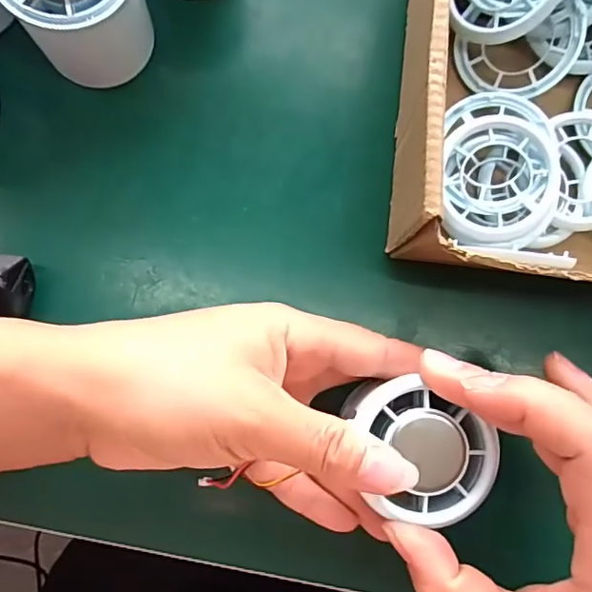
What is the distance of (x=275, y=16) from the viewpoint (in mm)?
273

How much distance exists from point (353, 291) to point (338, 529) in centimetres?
10.9

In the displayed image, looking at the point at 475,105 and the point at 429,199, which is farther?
the point at 475,105

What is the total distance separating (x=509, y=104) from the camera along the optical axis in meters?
0.250

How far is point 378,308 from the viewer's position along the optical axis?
0.258 meters

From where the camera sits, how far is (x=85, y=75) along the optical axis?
0.245 metres

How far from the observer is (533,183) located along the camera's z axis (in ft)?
0.801

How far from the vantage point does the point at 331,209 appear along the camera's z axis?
0.260 metres

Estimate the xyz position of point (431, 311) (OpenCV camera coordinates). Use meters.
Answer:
(0.068, 0.008, 0.260)

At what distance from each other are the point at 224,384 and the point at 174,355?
2.0cm

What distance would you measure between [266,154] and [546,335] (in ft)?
0.551

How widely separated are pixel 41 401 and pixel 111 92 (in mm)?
157

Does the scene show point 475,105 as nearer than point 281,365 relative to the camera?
No

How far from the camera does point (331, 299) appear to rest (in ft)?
0.844

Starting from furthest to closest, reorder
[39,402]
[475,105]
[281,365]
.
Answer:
[475,105] > [281,365] > [39,402]

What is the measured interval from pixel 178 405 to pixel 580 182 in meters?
0.223

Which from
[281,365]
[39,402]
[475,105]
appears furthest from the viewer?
[475,105]

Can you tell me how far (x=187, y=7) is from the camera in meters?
0.267

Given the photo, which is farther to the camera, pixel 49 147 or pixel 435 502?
pixel 49 147

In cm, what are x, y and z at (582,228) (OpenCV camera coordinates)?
(14.2, -3.3, 25.9)

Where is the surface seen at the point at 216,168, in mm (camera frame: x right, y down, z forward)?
(-38, -60, 256)

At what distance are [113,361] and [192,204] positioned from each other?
105mm

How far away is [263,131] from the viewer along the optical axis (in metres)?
0.263
